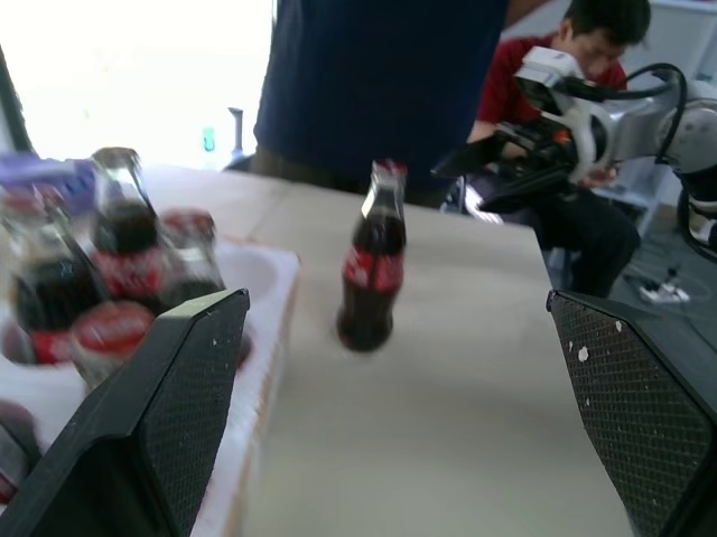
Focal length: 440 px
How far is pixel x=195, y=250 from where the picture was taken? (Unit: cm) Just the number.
23.0
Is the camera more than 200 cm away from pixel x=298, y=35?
Nope
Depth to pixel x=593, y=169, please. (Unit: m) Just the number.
0.377
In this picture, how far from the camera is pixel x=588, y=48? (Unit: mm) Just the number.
1070
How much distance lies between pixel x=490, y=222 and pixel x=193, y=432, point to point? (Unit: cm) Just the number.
74.2
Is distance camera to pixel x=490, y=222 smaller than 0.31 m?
Nope
